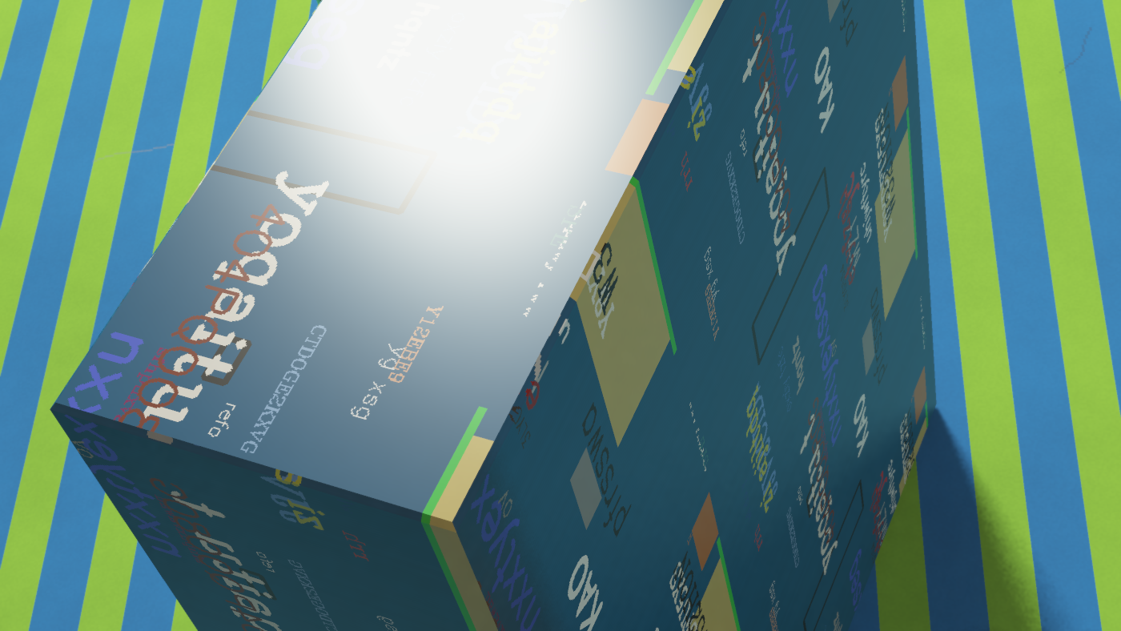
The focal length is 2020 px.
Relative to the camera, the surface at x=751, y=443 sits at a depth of 13.5 inches.
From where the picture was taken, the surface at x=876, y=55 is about 14.1 inches away.
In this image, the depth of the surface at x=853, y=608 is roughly 17.5 inches.
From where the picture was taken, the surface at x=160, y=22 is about 23.9 inches away.
